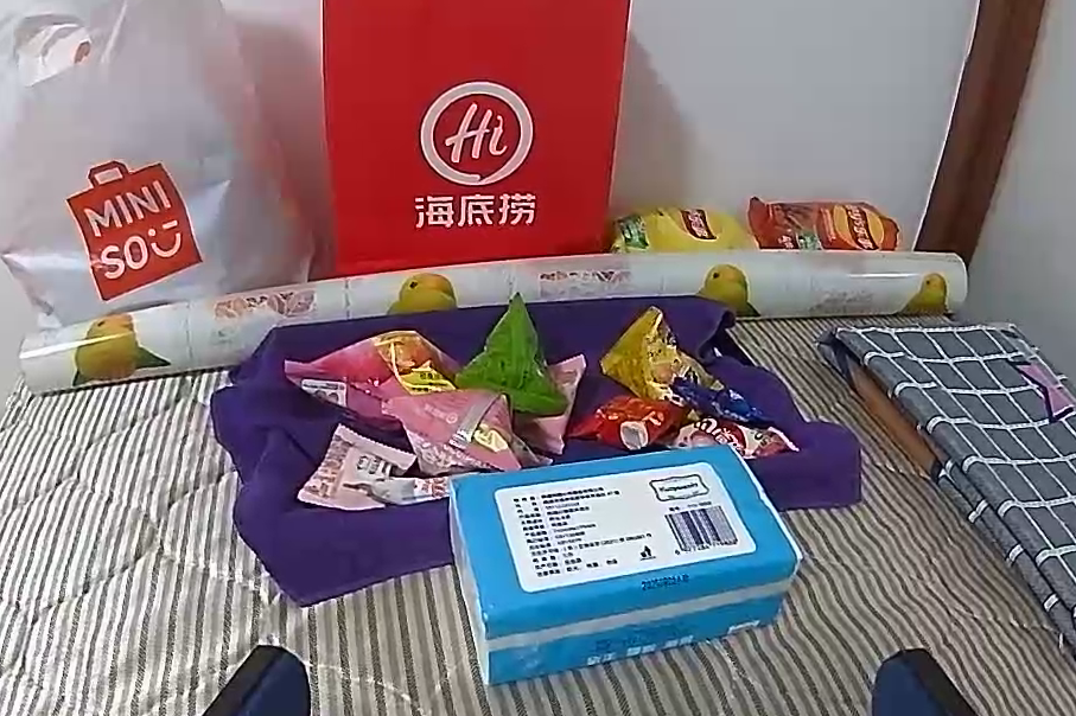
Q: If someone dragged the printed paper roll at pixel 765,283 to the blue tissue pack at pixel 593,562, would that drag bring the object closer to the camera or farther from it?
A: closer
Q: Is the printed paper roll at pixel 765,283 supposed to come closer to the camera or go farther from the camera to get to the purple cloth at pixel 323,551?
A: closer
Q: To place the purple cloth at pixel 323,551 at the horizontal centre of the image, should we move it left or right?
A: right
